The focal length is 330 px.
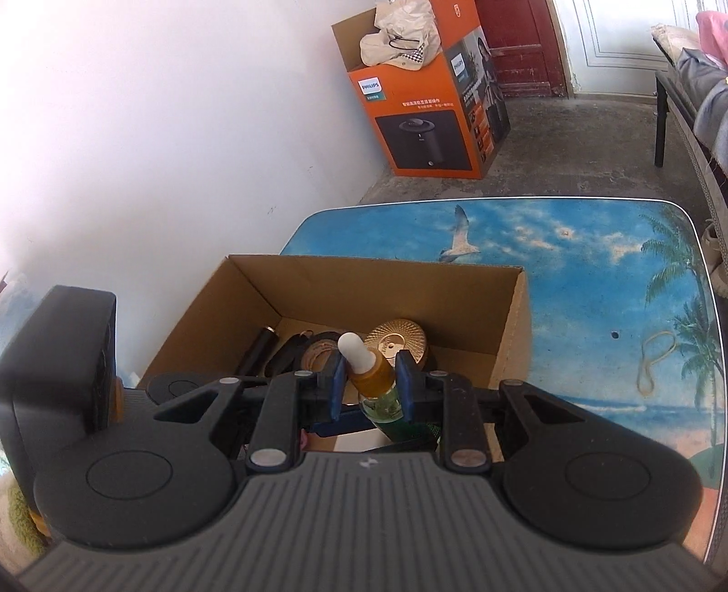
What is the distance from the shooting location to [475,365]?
0.286 meters

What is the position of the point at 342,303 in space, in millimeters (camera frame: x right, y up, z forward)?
(-25, -24, 332)

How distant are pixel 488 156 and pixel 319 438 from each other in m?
1.283

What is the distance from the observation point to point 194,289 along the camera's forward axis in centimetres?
92.4

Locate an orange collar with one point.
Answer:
(375, 375)

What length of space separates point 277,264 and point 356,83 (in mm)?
1147

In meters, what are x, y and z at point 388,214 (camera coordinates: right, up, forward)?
(0.031, 0.096, 0.504)

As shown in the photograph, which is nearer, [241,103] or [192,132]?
[192,132]

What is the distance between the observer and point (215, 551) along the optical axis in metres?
0.032

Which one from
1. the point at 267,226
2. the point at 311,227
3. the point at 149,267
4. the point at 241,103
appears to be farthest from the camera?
the point at 267,226

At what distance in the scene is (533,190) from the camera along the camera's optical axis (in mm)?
1103

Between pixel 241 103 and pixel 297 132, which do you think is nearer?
pixel 241 103

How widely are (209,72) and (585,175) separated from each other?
1.333 m

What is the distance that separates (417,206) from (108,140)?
804 mm

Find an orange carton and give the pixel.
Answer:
[432, 104]

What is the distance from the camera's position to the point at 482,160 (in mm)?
1232

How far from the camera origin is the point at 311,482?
5.0cm

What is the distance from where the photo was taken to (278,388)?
0.088 metres

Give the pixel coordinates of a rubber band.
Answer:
(656, 359)

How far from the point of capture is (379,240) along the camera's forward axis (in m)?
0.471

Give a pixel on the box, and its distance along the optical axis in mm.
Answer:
(364,269), 275 mm
